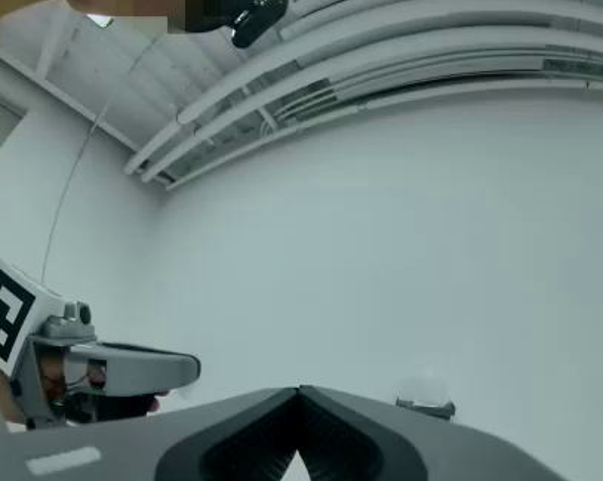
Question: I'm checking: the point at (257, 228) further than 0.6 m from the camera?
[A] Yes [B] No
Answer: A

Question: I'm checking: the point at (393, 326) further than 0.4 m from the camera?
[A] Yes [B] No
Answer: A

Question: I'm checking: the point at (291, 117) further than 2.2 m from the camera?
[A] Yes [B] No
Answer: B

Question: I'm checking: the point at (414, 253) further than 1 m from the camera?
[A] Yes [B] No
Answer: B

